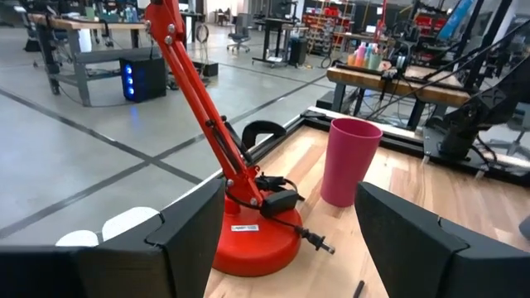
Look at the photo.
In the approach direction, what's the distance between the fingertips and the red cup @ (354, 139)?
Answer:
263 mm
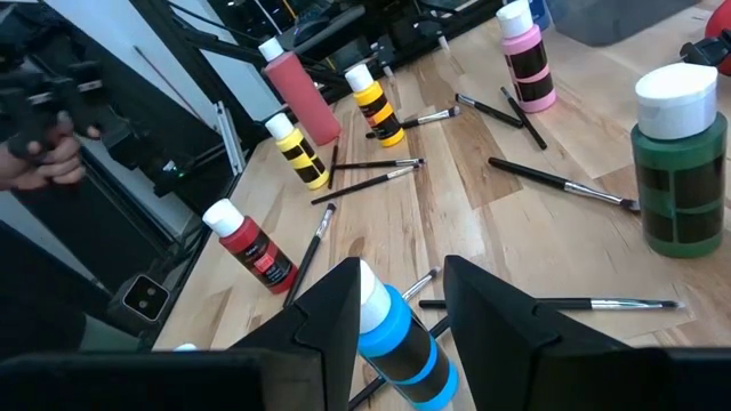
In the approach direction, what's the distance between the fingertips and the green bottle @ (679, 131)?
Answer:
63 mm
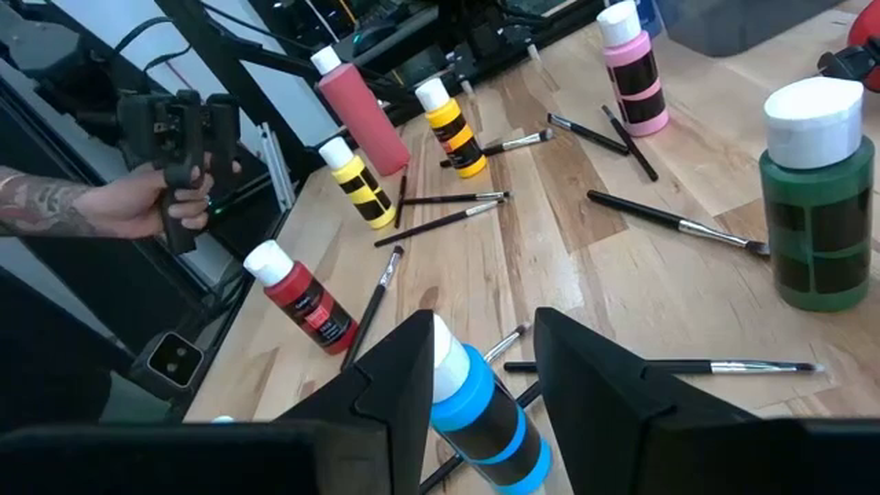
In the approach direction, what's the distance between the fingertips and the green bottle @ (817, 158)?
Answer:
62 mm
